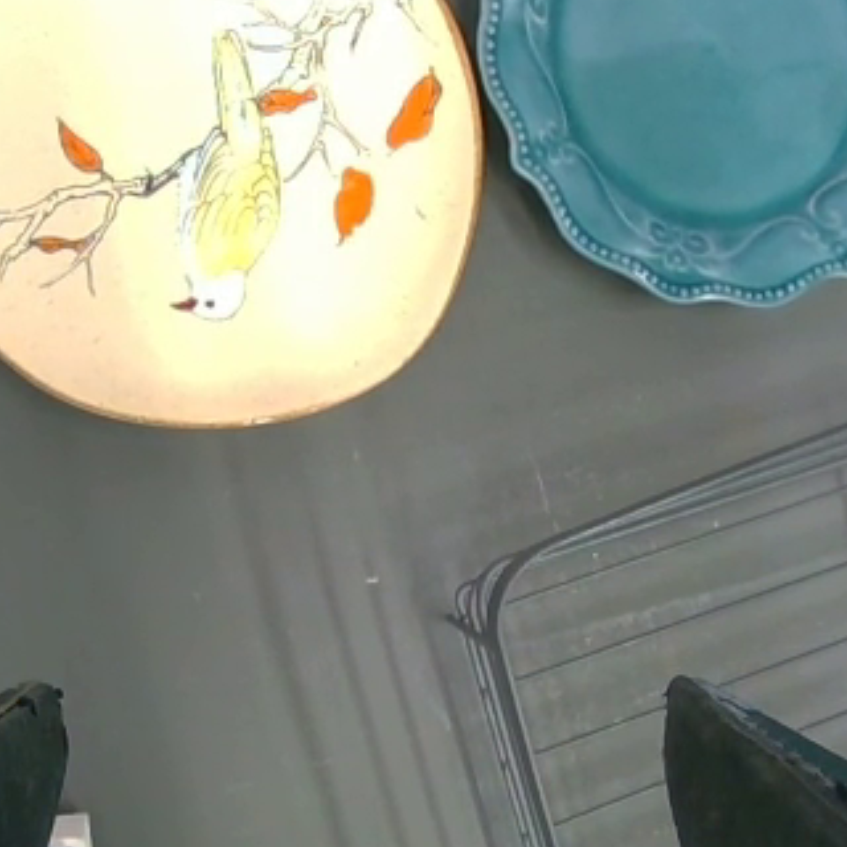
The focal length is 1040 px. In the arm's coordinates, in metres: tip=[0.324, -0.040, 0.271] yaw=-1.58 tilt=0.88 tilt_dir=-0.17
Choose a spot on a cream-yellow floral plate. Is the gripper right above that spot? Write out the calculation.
Cream-yellow floral plate: pixel (194, 149)
Spot straight below the gripper: (248, 617)
Gap right in the image ≈ -0.020 m
Gap up in the image ≈ 0.172 m
Image right, in the arm's axes = (cos(yaw), sin(yaw)) = (cos(-1.58), sin(-1.58)) = (-0.009, -1.000)
Image up, in the arm's axes = (-sin(yaw), cos(yaw)) = (1.000, -0.009)
Move = gap right × image right + gap up × image up = -0.020 × (-0.009, -1.000) + 0.172 × (1.000, -0.009) = (0.172, 0.018) m
Goal = tip + move = (0.324, -0.040) + (0.172, 0.018) = (0.496, -0.022) m
Length of the move = √(0.172² + 0.018²) = 0.173 m
Lined up (within 0.02 m)? 0.173 ≥ 0.02, so no
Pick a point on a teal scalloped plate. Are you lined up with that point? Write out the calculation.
Teal scalloped plate: pixel (729, 109)
Spot straight below the gripper: (248, 617)
Gap right in the image ≈ 0.192 m
Gap up in the image ≈ 0.202 m
Image right, in the arm's axes = (cos(yaw), sin(yaw)) = (cos(-1.58), sin(-1.58)) = (-0.009, -1.000)
Image up, in the arm's axes = (-sin(yaw), cos(yaw)) = (1.000, -0.009)
Move = gap right × image right + gap up × image up = 0.192 × (-0.009, -1.000) + 0.202 × (1.000, -0.009) = (0.200, -0.194) m
Goal = tip + move = (0.324, -0.040) + (0.200, -0.194) = (0.524, -0.234) m
Length of the move = √(0.200² + (-0.194)²) = 0.279 m
Lined up (within 0.02 m)? 0.279 ≥ 0.02, so no
